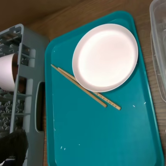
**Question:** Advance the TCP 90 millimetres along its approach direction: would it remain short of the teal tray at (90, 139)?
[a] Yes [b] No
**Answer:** [a]

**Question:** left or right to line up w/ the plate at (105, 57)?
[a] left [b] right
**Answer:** [b]

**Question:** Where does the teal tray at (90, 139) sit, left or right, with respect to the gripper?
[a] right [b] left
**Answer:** [b]

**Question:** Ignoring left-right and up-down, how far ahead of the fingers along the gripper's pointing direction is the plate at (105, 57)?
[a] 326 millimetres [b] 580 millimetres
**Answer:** [a]

